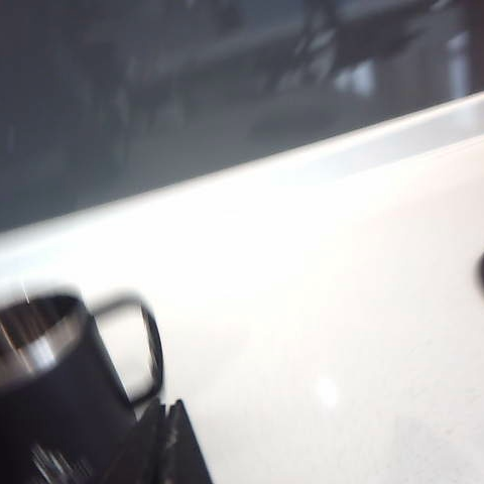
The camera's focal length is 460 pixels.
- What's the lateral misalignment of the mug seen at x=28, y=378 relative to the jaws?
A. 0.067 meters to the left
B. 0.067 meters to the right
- A
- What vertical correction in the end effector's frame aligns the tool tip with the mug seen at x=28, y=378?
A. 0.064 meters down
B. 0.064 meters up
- A
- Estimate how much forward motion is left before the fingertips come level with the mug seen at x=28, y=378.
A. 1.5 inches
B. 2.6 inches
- B
